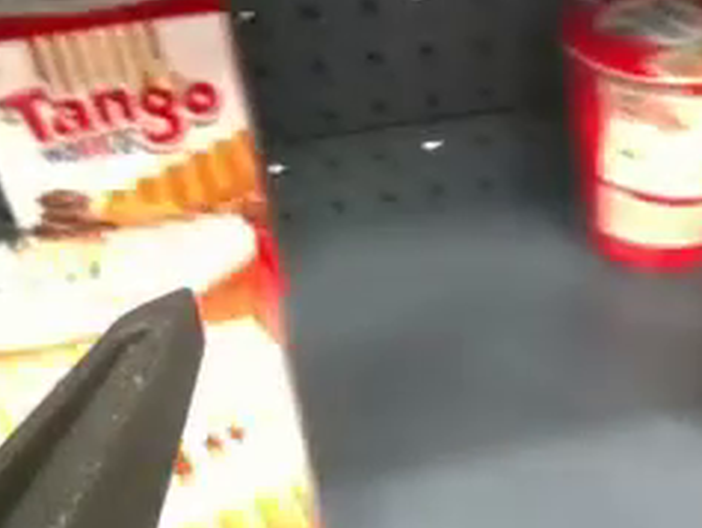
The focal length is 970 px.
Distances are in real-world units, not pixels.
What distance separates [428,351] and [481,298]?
4.7 centimetres

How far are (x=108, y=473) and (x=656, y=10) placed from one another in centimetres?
42.1

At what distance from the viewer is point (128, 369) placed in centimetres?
10.9

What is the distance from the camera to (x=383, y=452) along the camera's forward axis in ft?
1.290

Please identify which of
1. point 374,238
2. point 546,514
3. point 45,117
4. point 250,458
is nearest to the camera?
point 250,458

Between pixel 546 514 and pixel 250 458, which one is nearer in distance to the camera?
pixel 250 458

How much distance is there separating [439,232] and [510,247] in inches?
1.60

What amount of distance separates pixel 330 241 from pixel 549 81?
0.146 meters

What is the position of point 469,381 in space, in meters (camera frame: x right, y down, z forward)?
(0.053, 0.052, 0.423)

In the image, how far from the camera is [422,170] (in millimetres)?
538

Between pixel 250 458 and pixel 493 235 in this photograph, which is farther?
pixel 493 235

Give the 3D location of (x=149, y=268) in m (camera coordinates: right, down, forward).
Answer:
(-0.052, 0.002, 0.271)

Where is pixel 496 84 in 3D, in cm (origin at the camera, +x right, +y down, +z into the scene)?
(7.8, -9.4, 51.7)

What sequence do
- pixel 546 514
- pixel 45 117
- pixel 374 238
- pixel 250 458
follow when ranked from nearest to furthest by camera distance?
pixel 250 458
pixel 546 514
pixel 45 117
pixel 374 238

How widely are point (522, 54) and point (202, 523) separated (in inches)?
12.73

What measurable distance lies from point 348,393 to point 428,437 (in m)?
0.046

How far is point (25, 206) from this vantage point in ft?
1.481

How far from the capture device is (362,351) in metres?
0.448

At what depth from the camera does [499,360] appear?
1.418ft

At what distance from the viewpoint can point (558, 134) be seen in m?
0.543

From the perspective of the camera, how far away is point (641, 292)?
0.462 metres

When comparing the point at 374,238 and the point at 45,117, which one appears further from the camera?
the point at 374,238

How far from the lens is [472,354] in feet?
1.432
